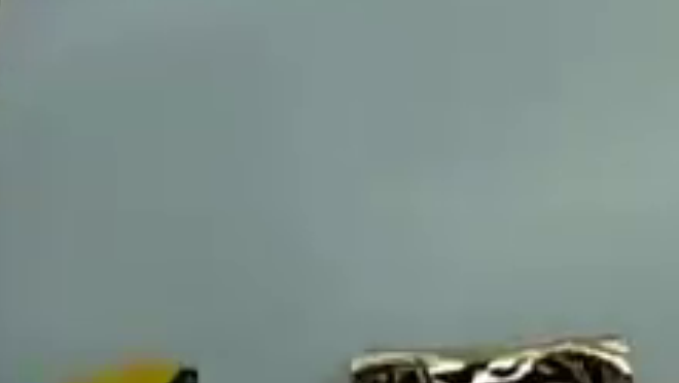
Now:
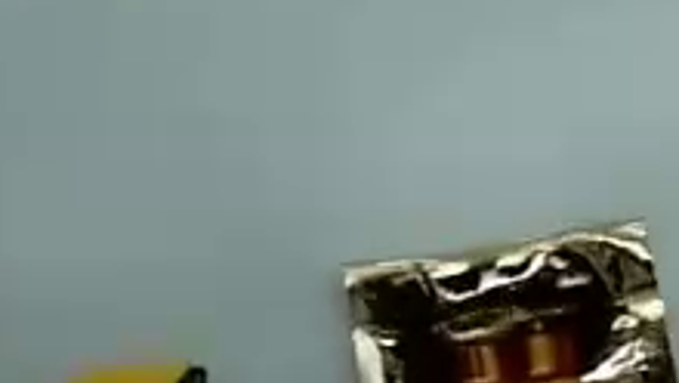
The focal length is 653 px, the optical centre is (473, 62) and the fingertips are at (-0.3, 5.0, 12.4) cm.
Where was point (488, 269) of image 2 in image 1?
[481, 369]
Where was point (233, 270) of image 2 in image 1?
[246, 343]
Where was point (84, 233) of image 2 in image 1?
[113, 291]
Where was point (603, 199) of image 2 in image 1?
[591, 309]
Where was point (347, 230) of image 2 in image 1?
[355, 319]
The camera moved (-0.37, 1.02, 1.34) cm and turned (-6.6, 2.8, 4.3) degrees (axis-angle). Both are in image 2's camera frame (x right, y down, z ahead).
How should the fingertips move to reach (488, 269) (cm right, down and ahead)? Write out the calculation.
In image 1: (481, 369)
Lens distortion: significant, but it mostly cancels in the depth
With the camera's turn undone = (481, 369) rotated by (6.6, -2.8, -4.3) degrees = (469, 281)
Disparity in x = 469 - 488 = -19 px
Pixels from centre = 469 - 473 = -4 px
Depth = (focal length * move right - pixels from centre * move ahead) / disparity = (653 * (-0.37) - (-4) * 1.34) / (-19) = (-241.61 - (-5.36)) / (-19) = -236.25 / (-19) = 12.4 cm
Right of the camera = (x - centre x) * depth / focal length = (488 - 473) * 12.4 / 653 = 0.3 cm
Down from the camera = (y - centre y) * depth / focal length = (269 - 62) * 12.4 / 653 = 3.9 cm
From the fingertips = (right, down, depth) - fingertips = (0.3, 3.9, 12.4) - (-0.3, 5.0, 12.4) = (0.6, -1.1, 0.0) cm
If I closed now, would that point be between the fingertips? yes
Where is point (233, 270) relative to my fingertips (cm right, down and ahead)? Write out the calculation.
In image 1: (246, 343)
Lens distortion: too large to triangulate
Depth by eye ≈ 13.1 cm
Right of the camera ≈ -5.3 cm
Down from the camera ≈ 4.6 cm
From the fingertips = (right, down, depth) - fingertips = (-5.3, 4.6, 13.1) - (-0.3, 5.0, 12.4) = (-5.0, -0.4, 0.7) cm
If I closed now, would that point be between the fingertips? no
